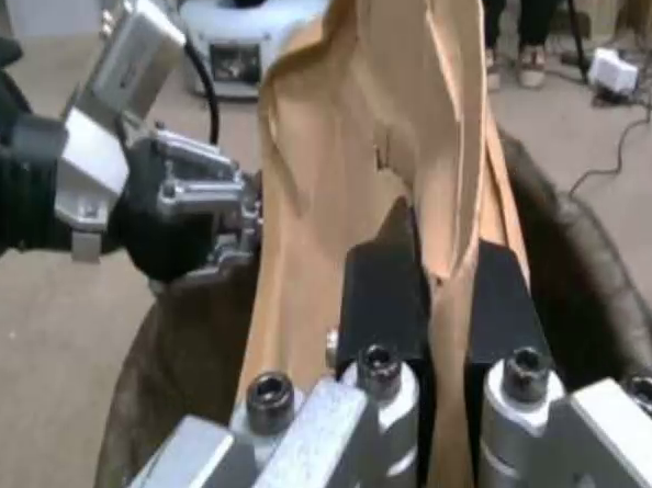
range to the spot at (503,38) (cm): 208.5
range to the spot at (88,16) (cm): 250.6
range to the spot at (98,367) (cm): 94.5
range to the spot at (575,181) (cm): 134.9
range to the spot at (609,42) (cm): 221.5
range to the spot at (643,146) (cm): 148.5
